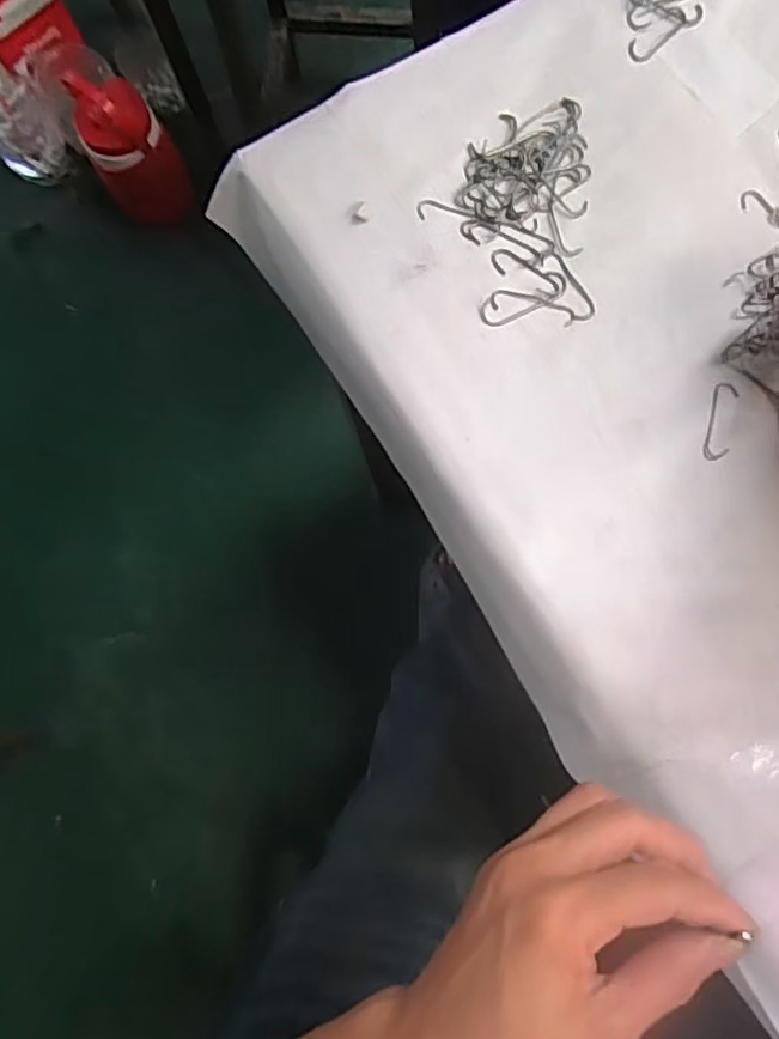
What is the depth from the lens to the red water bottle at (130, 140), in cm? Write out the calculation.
Opposite edges: (77, 74), (164, 226)
True size parallel to the image plane ≈ 27.7 cm
Apparent size = sqrt((164 - 77)^2 + (226 - 74)^2) = 175 px
Focal length ≈ 710 px
Depth = focal length * true size / apparent size = 710 * 27.7 / 175 = 112.4 cm
